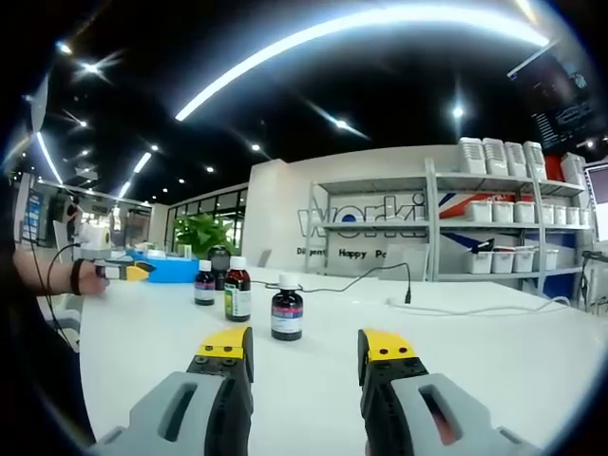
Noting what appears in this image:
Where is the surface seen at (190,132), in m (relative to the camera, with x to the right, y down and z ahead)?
(-2.181, -1.831, 2.788)

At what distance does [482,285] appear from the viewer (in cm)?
65.4

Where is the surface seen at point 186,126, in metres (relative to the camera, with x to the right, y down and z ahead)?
(-2.165, -1.861, 2.611)

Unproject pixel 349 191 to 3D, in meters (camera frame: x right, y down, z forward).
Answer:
(0.535, -0.621, 2.827)

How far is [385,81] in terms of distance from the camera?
1.678 meters

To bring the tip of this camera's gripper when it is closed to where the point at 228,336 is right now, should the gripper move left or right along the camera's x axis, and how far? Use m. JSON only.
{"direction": "left", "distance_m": 0.053}

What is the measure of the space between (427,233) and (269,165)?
2.973 metres

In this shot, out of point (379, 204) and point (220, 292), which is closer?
point (220, 292)

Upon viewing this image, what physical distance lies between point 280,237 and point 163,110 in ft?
9.859

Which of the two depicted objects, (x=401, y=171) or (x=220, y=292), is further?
(x=401, y=171)

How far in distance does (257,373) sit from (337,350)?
0.384 ft

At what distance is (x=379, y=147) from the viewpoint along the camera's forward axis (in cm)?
297.7

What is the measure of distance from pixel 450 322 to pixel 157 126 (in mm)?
4220

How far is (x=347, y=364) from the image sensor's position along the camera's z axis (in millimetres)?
200

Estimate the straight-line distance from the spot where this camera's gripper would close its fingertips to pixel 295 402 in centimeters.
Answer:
9.3

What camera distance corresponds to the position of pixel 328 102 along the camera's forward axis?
2221 millimetres

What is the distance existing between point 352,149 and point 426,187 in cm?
145.1

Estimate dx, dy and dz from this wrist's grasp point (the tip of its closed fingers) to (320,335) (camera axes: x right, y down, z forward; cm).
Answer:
(0.2, 10.6, 16.5)

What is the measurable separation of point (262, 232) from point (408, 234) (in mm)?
2382

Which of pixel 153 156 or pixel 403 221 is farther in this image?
pixel 153 156

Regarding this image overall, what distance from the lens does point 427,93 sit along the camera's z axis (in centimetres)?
164.7

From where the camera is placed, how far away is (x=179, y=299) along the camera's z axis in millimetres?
381

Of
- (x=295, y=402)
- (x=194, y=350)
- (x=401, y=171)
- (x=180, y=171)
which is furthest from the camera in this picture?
(x=180, y=171)

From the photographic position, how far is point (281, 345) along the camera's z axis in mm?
248

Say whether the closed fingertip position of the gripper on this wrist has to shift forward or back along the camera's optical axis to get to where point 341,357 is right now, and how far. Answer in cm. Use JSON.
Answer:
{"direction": "forward", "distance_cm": 9.0}

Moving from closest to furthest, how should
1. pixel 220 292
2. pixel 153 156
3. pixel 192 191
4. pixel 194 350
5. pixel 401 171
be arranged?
1. pixel 194 350
2. pixel 220 292
3. pixel 401 171
4. pixel 153 156
5. pixel 192 191

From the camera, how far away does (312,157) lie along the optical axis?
3516 millimetres
